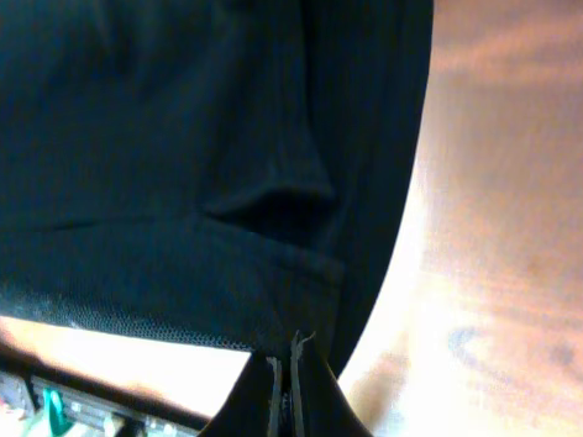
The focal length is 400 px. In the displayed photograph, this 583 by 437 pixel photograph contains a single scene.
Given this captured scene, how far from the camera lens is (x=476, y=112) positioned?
24.8 centimetres

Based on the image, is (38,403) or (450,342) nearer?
(450,342)

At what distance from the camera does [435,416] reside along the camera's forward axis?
355 millimetres

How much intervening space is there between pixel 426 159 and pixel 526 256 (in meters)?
0.096

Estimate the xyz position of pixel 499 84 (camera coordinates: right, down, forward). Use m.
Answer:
(0.124, -0.080, 0.238)

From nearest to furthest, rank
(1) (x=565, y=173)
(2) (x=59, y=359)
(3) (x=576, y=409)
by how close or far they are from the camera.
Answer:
1. (1) (x=565, y=173)
2. (3) (x=576, y=409)
3. (2) (x=59, y=359)

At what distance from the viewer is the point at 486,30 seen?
0.229 m

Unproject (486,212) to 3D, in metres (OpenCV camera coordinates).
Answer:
(0.131, -0.004, 0.271)

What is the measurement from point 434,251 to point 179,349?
28.3 centimetres

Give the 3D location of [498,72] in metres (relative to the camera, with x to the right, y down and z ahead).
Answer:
(0.122, -0.086, 0.236)

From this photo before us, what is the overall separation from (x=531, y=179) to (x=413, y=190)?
0.072 meters

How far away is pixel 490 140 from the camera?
25.2 cm

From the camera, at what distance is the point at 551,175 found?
0.818 ft

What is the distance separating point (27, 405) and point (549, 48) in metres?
0.678

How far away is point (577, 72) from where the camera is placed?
224 mm

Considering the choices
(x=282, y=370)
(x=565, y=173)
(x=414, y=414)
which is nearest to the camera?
(x=282, y=370)

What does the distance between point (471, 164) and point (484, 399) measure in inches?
7.96

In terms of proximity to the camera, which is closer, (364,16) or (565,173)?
(364,16)

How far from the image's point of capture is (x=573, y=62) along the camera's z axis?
8.76 inches

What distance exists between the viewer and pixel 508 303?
292 millimetres

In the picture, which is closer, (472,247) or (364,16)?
(364,16)

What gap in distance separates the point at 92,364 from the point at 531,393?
468 mm

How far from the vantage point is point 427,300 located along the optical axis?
0.311 metres
